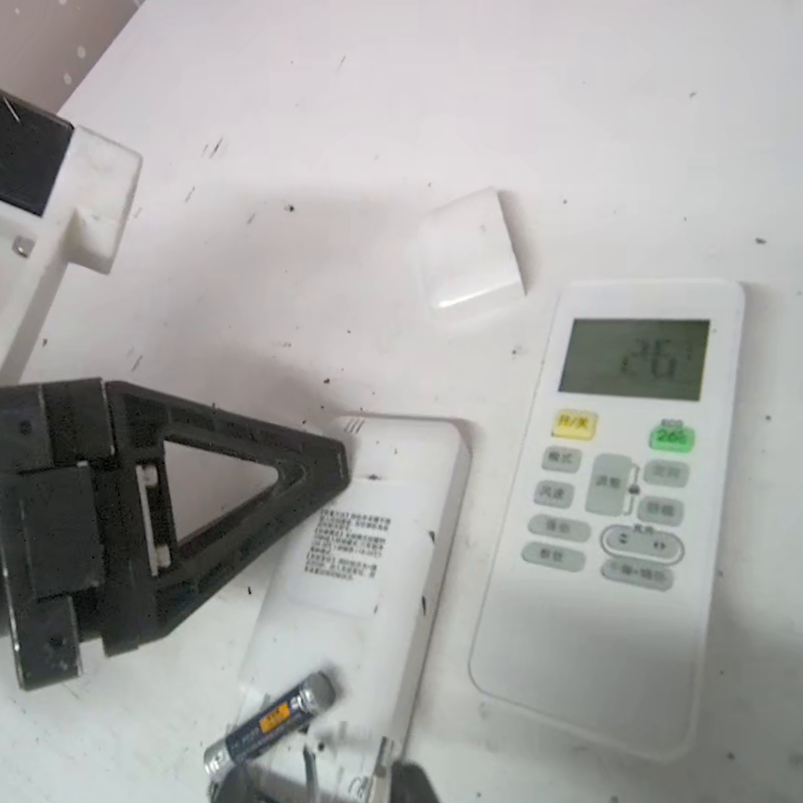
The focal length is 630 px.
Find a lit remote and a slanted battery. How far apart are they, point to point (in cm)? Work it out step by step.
Lit remote: at (611, 516), depth ≈ 17.0 cm
Slanted battery: at (274, 723), depth ≈ 18.0 cm
Difference across the image ≈ 10.8 cm
Depth difference = 18.0 - 17.0 = 1.0 cm
Straight-line distance = √(difference across the image² + depth difference²) = √(10.8² + 1.0²) = 10.8 cm
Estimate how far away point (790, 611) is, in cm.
15.6
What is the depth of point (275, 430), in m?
0.193
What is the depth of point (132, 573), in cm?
16.1
